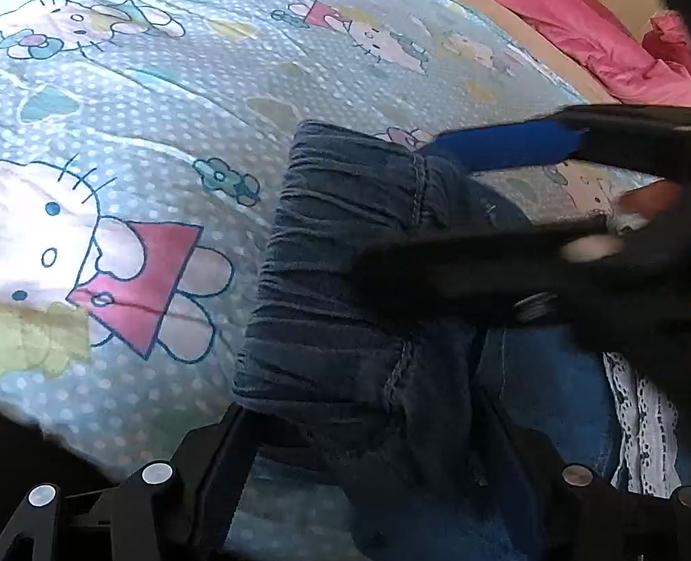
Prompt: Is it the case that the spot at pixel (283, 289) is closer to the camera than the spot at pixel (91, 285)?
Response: Yes

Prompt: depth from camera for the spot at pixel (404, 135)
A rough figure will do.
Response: It's about 23 centimetres away.

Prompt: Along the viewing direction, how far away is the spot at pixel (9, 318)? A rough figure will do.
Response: Depth: 10 centimetres.

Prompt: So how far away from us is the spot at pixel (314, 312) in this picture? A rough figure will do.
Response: About 9 centimetres from the camera.

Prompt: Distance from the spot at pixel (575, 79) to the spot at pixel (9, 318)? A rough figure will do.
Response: 79 centimetres or so.

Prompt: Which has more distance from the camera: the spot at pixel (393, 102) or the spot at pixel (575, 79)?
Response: The farther one is the spot at pixel (575, 79).

